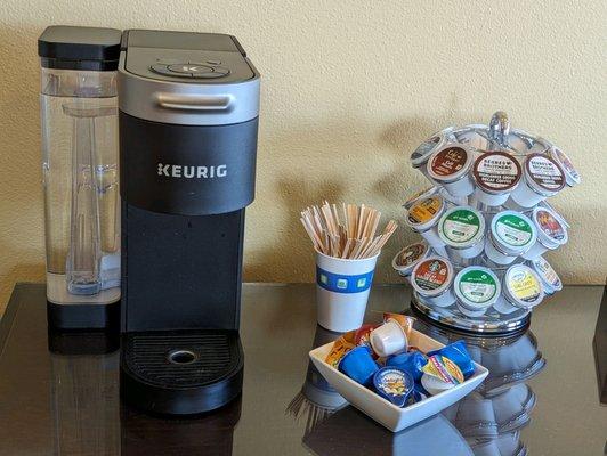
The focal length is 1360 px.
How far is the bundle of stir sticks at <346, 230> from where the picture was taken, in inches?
Somewhere near 56.2 in.
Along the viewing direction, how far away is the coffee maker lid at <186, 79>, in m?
It's about 1.139 m away.
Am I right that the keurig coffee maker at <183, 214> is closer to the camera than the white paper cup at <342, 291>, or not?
yes
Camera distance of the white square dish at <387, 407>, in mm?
It's about 1221 mm away.
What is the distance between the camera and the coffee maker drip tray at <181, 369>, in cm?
126.6 cm or so.
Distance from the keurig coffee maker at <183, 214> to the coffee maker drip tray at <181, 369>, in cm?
About 17.8 cm, straight-line.
